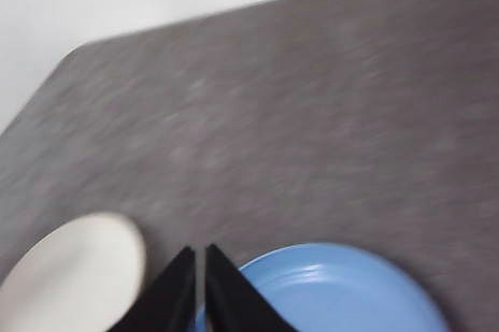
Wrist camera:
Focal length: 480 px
teleop check: sideways distance from claw to the blue plate at pixel (351, 320), in centimeters? 11.7 centimeters right.
wrist cam: the blue plate at pixel (351, 320) above or below the jaws' center line, how far
Report lengths in centimeters. 18.9 centimeters down.
How far must the jaws travel forward to reach the level of the blue plate at pixel (351, 320), in centimeters? 19.6 centimeters.
